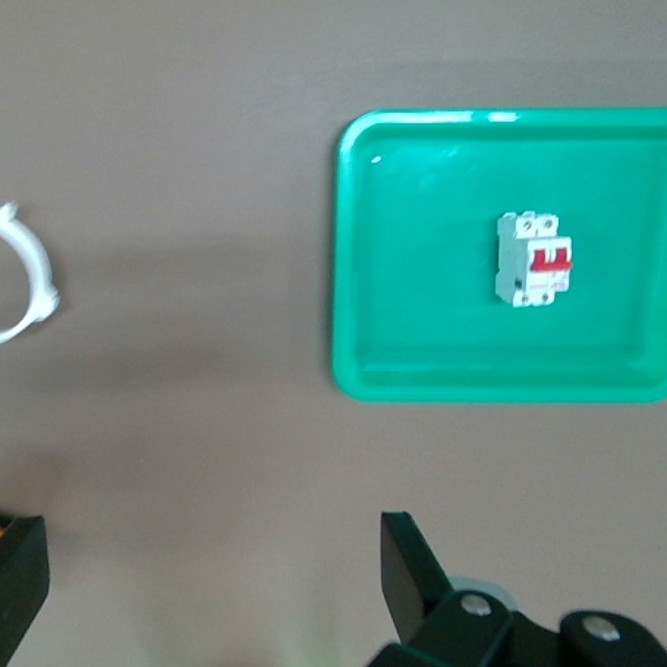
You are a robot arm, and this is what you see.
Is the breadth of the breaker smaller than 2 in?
nope

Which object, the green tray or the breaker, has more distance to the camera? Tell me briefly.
The green tray is further.

